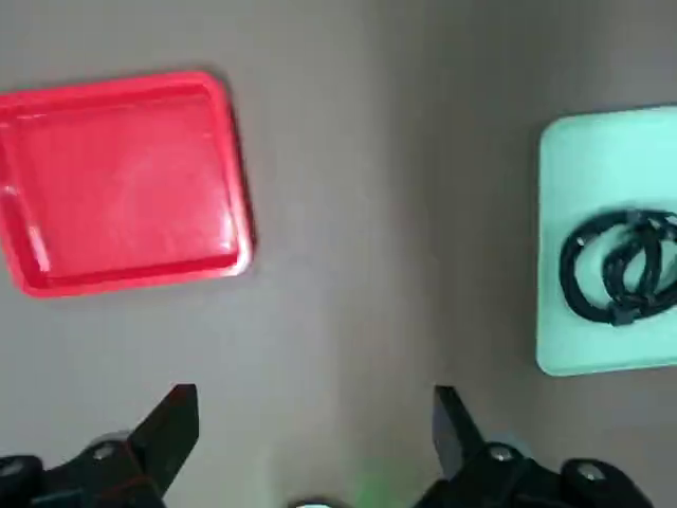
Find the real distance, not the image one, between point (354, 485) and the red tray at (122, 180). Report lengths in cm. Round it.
around 59 centimetres
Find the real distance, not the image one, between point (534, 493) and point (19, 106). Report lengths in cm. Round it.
around 65 centimetres
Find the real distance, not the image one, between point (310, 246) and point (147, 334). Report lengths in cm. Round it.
around 28 centimetres
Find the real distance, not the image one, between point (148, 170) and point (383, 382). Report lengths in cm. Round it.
around 46 centimetres
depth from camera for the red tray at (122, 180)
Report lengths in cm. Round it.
around 55 centimetres
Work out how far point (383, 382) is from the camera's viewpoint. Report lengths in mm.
around 632 millimetres
